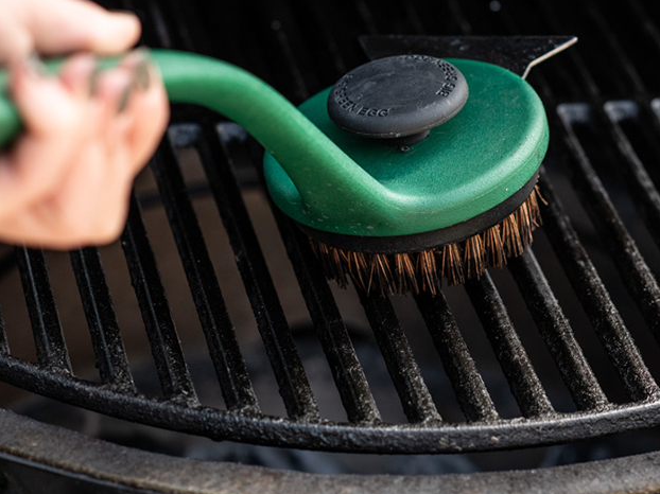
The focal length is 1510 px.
What depth would a depth sensor at the camera report for the black round cap (meters)? Reply in plain English.
Estimated at 0.586 metres.
What depth would a depth sensor at the camera report for the grill grate bar located at (255,272) (meters)? Reply in plain English.
Estimated at 0.621 metres.
What depth would a depth sensor at the camera report for the metal scraper blade (meters)? Reply in plain English.
Estimated at 0.667 metres.
What depth would a depth sensor at the camera report for the point at (560,126) (meters)? Reply in plain English.
Estimated at 0.704 metres.
What depth would a depth sensor at the camera report for the point at (513,17) (meters)? Reply in plain English.
Estimated at 0.772 metres.
What depth would a depth sensor at the camera report for the point at (653,15) (meters)? Reply in plain English.
Estimated at 0.796 metres.
Find the distance between the metal scraper blade located at (471,49) and the point at (513,17). (in meters) Reply in plain English.
Looks like 0.111 metres.
Distance from the black round cap located at (398,96) to the grill grate bar located at (255,272) (meters)? Reply in plain English.
roughly 0.099 metres
